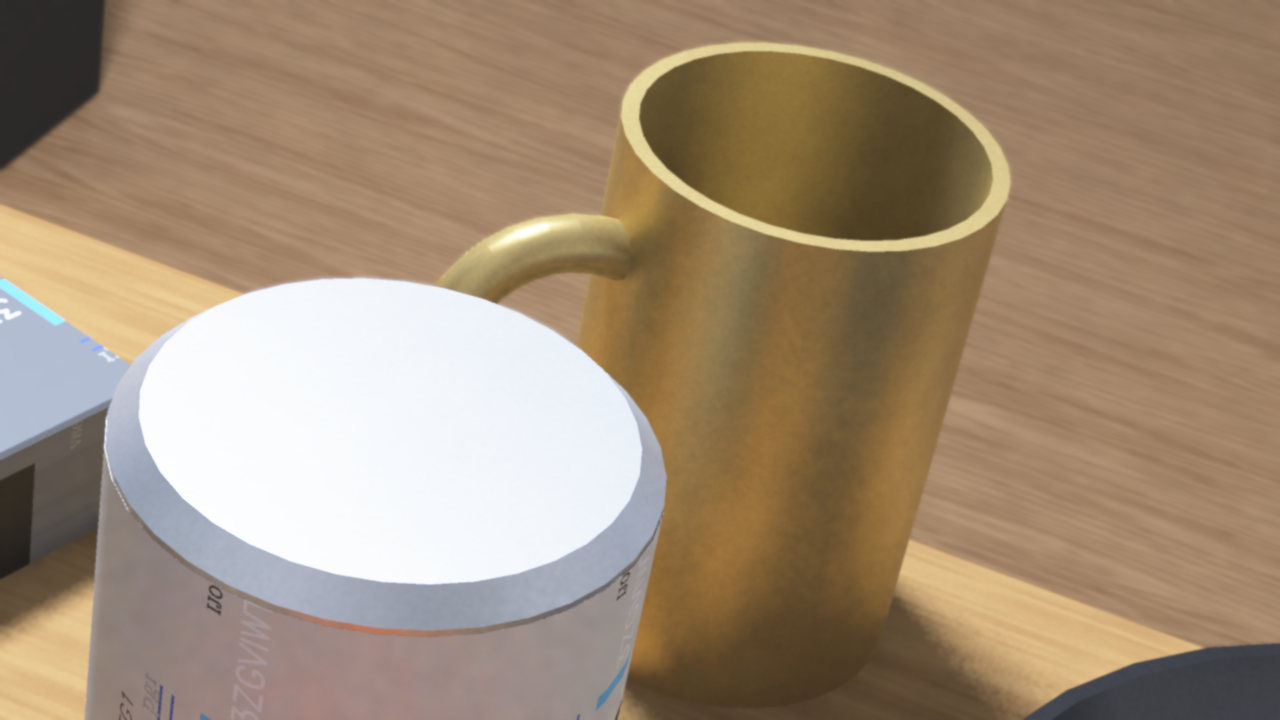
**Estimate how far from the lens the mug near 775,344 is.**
roughly 44.9 cm

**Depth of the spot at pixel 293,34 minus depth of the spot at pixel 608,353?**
roughly 191.4 cm

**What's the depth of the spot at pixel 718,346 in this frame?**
roughly 45.2 cm

